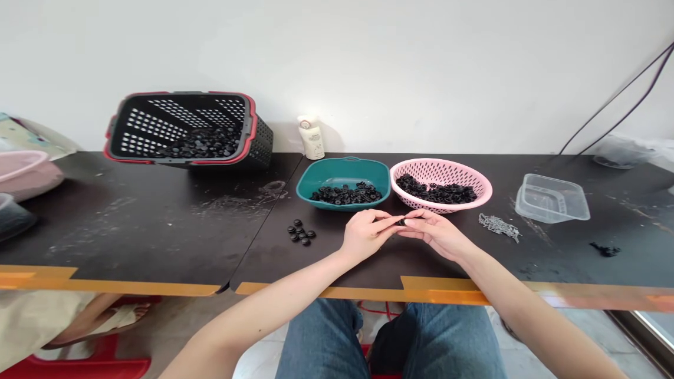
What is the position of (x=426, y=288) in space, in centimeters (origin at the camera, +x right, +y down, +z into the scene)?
(15.3, 22.4, 30.0)

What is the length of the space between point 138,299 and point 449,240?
4.397 ft

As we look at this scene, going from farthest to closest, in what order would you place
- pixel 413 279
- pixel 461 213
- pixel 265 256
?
pixel 461 213 > pixel 265 256 > pixel 413 279

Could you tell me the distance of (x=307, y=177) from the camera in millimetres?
477

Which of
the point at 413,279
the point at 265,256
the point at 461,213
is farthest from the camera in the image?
the point at 461,213

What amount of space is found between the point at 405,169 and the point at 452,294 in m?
0.379

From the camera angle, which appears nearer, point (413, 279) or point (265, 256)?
point (413, 279)

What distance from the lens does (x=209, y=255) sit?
15.68 inches

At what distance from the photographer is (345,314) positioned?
0.486 metres

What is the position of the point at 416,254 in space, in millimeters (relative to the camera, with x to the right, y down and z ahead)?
(167, 182, 375)

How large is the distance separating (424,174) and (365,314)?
90.8 cm

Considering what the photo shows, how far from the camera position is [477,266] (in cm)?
26.4

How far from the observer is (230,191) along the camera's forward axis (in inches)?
22.44

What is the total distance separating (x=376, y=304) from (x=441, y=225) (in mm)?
888

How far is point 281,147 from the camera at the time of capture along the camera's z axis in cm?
69.8

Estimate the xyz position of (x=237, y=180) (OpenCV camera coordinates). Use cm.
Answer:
(-30.4, -3.6, 61.6)

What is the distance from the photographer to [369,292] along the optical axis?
1.023 ft

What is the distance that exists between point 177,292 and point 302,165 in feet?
1.617

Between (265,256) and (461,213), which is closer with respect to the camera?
(265,256)

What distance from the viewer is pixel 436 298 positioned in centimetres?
28.8

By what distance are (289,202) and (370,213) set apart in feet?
0.886

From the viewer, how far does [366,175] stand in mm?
598
